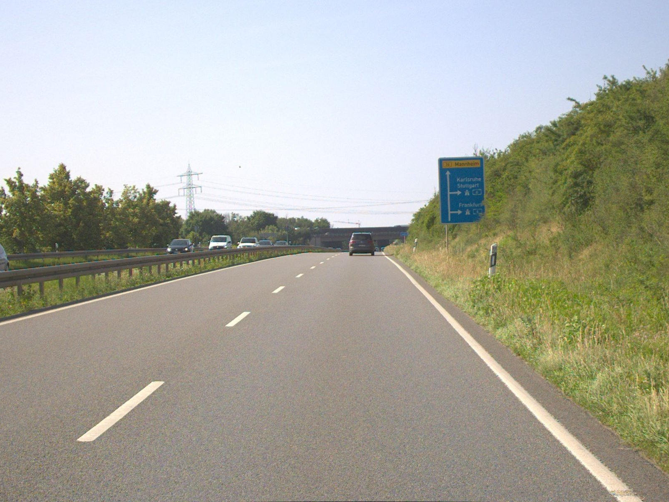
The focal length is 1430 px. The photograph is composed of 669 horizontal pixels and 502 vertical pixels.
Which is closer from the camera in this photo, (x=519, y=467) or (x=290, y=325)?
(x=519, y=467)

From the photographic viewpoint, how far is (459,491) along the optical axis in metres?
8.50

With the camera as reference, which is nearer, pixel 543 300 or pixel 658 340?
pixel 658 340

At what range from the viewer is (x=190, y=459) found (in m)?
9.47

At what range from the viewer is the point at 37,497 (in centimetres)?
814

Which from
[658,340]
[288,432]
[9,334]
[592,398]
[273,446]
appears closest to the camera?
[273,446]

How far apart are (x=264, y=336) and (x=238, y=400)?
277 inches

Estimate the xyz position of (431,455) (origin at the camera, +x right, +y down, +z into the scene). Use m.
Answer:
(0.66, 1.38, 9.71)

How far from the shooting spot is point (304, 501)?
7990 millimetres

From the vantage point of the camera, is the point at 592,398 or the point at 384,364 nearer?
the point at 592,398

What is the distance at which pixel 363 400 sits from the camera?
12926 mm

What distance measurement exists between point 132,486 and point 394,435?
8.70ft

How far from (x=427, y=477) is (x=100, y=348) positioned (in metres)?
9.81

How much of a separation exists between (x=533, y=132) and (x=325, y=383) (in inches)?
2020

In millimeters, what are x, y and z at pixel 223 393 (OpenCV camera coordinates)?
(-1021, 1303, 13176)

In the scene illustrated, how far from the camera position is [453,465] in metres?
9.35

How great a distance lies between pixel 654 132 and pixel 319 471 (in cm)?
3086

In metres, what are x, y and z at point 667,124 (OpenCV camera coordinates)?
(7.27, -2.74, 31.09)

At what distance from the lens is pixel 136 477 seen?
28.7 ft

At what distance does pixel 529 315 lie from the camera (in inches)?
790

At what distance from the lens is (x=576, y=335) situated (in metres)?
16.2

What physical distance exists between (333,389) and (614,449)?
410 centimetres

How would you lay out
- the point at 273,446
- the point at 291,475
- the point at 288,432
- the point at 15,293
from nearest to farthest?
the point at 291,475 → the point at 273,446 → the point at 288,432 → the point at 15,293
